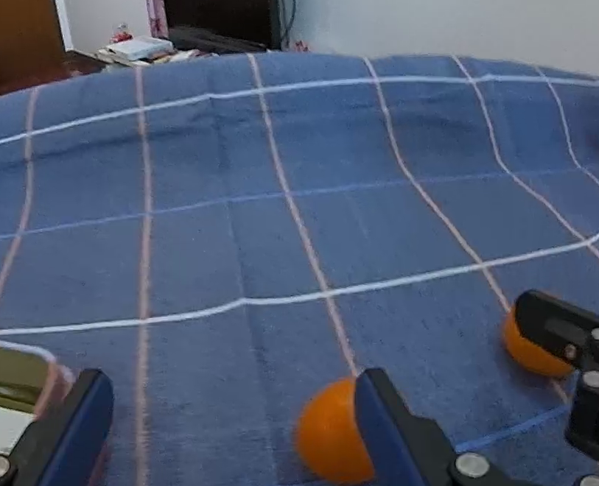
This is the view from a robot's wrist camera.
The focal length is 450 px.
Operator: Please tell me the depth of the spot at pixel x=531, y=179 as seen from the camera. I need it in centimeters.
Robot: 31.5 cm
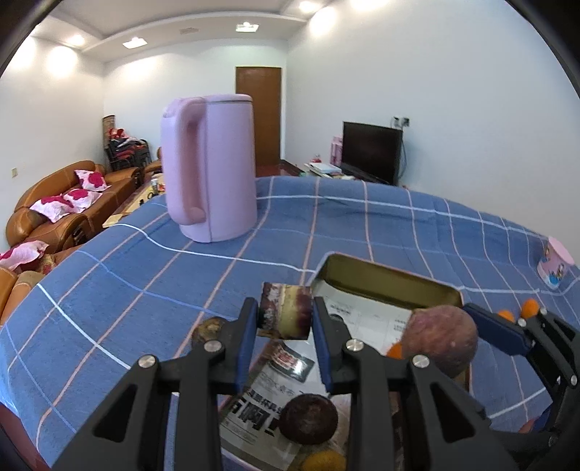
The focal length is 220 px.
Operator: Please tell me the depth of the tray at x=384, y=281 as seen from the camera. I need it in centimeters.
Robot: 20.9 cm
